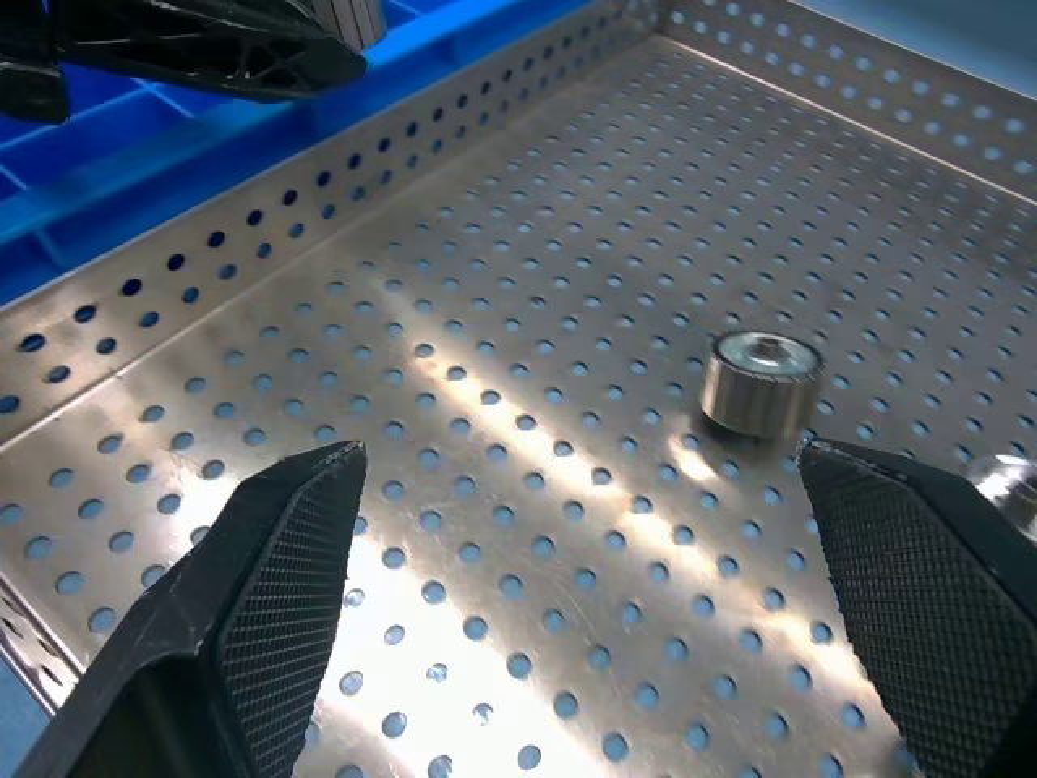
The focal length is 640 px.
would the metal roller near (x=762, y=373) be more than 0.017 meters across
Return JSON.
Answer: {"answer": true}
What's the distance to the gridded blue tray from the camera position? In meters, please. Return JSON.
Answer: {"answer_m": 0.20}
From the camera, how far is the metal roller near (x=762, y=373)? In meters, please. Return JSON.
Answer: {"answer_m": 0.21}
